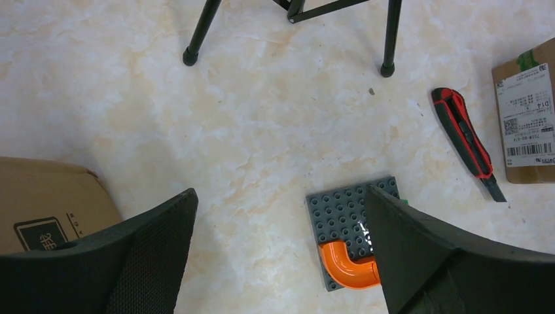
If a spotlight crossed the photo starting at the left edge, would it light the black-and-red cutter after or before lighting the centre?
=> after
To centre the black-and-red cutter in view, should the wrist camera pan right or left?
=> right
If the two vertical halves of the frame changed places, would the smaller brown cardboard express box seen at (523, 76) be found to the right of the centre line?
=> no
